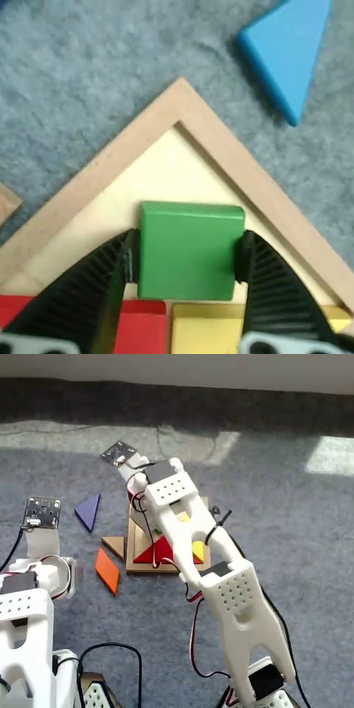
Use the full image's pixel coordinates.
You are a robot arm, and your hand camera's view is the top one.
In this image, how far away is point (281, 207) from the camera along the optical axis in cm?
11.5

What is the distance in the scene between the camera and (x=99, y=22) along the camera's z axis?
102 millimetres

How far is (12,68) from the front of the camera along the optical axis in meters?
0.104

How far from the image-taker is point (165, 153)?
0.371ft

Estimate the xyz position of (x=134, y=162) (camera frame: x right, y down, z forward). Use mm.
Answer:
(-15, -5, 113)

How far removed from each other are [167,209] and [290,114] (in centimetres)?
5.0

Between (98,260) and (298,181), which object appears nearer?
(98,260)

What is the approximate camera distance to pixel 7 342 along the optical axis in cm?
6.9

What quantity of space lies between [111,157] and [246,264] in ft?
0.178

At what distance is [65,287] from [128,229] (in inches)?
1.23

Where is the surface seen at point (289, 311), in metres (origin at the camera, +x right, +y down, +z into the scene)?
(0.028, 0.034, 0.084)

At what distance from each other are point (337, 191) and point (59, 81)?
10.5cm

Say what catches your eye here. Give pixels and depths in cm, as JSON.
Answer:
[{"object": "light blue triangle", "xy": [289, 55], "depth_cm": 10.0}, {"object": "green square", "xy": [193, 222], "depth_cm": 11.1}]

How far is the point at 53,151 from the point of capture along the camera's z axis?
0.112 meters

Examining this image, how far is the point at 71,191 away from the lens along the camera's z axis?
0.107 meters

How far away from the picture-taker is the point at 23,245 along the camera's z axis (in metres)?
0.112

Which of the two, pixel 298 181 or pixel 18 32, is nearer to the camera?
pixel 18 32
